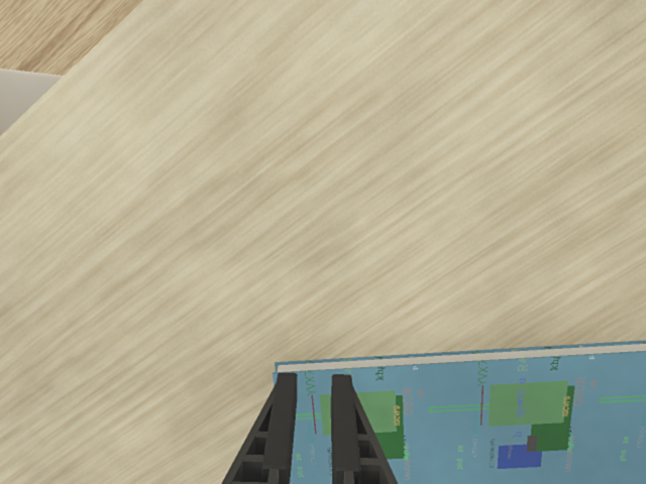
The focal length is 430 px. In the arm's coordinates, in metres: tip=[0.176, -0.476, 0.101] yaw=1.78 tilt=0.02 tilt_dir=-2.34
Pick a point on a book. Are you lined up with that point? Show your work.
Book: at (486, 414)
Going straight down, the gripper lands at: (318, 289)
Offset right in the picture ~ 0.089 m
Offset up in the picture ~ -0.062 m
Picture right, in the arm's axes = (cos(yaw), sin(yaw)) = (cos(1.78), sin(1.78)) = (-0.208, 0.978)
Picture up, in the arm's axes = (-sin(yaw), cos(yaw)) = (-0.978, -0.208)
Move = offset right * picture right + offset up * picture up = 0.089 * (-0.208, 0.978) + (-0.062) * (-0.978, -0.208) = (0.042, 0.100) m
New position = tip + move = (0.176, -0.476) + (0.042, 0.100) = (0.218, -0.376) m
Length of the move = sqrt(0.042**2 + 0.100**2) = 0.108 m
Lined up (within 0.02 m)? 0.108 >= 0.02, so no
